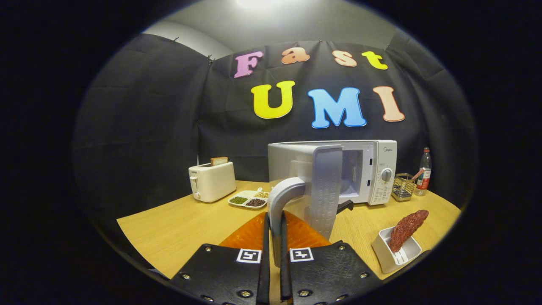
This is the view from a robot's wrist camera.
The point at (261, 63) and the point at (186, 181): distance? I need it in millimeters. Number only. 1184
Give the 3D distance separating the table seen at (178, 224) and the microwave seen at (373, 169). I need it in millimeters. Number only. 607
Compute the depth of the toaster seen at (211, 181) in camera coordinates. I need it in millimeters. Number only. 492
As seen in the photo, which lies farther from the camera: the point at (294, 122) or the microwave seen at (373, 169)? point at (294, 122)
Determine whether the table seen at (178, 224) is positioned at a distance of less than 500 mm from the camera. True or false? true
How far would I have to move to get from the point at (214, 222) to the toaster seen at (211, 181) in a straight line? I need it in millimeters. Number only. 199
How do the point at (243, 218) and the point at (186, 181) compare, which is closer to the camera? point at (243, 218)
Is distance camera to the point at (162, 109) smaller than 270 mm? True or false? false
